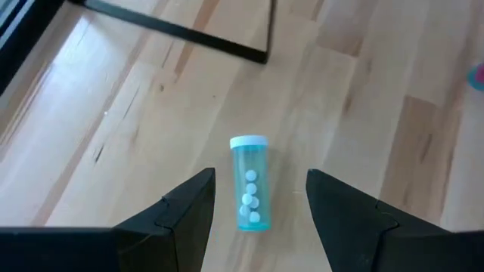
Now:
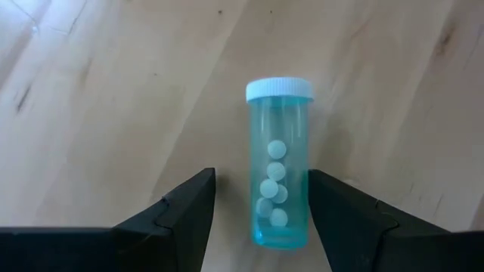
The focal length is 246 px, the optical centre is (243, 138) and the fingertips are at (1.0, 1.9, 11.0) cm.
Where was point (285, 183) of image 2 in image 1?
[256, 195]
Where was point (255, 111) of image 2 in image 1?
[235, 154]
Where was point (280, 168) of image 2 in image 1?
[253, 186]
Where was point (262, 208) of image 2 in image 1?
[243, 211]
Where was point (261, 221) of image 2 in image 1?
[243, 219]
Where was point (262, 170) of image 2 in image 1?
[242, 188]
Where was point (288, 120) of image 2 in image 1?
[254, 159]
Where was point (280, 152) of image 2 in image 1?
[253, 177]
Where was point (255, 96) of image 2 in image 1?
[235, 146]
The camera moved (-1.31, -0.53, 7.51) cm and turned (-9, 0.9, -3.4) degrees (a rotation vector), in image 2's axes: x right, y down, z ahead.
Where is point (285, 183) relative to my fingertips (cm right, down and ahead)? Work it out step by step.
Same point in image 1: (256, 195)
Lens distortion: small
Without the rotation = (256, 195) rotated by (9, -0.9, 3.4) degrees = (250, 156)
Disparity in x = 250 - 285 = -35 px
Pixels from centre = 250 - 243 = 7 px
Depth = (focal length × move right - pixels from centre × move ahead) / disparity = (246 × (-1.31) - 7 × 7.51) / (-35) = (-322.26 - 52.57) / (-35) = -374.83 / (-35) = 10.7 cm
Right of the camera = (x - centre x) × depth / focal length = (285 - 243) × 10.7 / 246 = 1.8 cm
Down from the camera = (y - centre y) × depth / focal length = (183 - 138) × 10.7 / 246 = 2.0 cm
From the fingertips = (right, down, depth) - fingertips = (1.8, 2.0, 10.7) - (1.0, 1.9, 11.0) = (0.8, 0.1, -0.3) cm
Would the fingertips close on that exact spot? yes
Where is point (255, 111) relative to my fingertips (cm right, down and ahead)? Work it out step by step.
Same point in image 1: (235, 154)
Lens distortion: small
Without the rotation = (235, 154) rotated by (9, -0.9, 3.4) degrees = (231, 115)
Disparity in x = 231 - 255 = -24 px
Pixels from centre = 231 - 243 = -12 px
Depth = (focal length × move right - pixels from centre × move ahead) / disparity = (246 × (-1.31) - (-12) × 7.51) / (-24) = (-322.26 - (-90.12)) / (-24) = -232.14 / (-24) = 9.7 cm
Right of the camera = (x - centre x) × depth / focal length = (255 - 243) × 9.7 / 246 = 0.5 cm
Down from the camera = (y - centre y) × depth / focal length = (111 - 138) × 9.7 / 246 = -1.1 cm
From the fingertips = (right, down, depth) - fingertips = (0.5, -1.1, 9.7) - (1.0, 1.9, 11.0) = (-0.5, -3.0, -1.3) cm
Would the fingertips close on that exact spot? no
